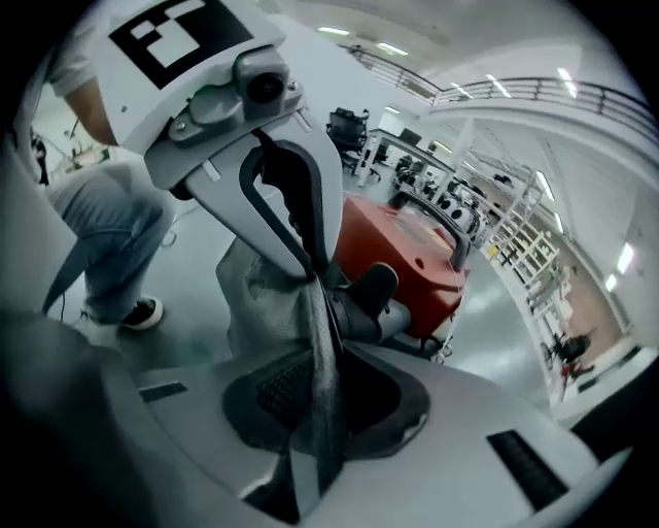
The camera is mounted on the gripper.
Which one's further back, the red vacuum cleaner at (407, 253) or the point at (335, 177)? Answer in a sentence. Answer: The red vacuum cleaner at (407, 253) is further away.
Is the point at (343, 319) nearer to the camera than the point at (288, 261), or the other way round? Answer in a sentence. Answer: The nearer one is the point at (288, 261).
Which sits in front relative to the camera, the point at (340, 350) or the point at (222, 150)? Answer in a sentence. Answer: That's the point at (222, 150).
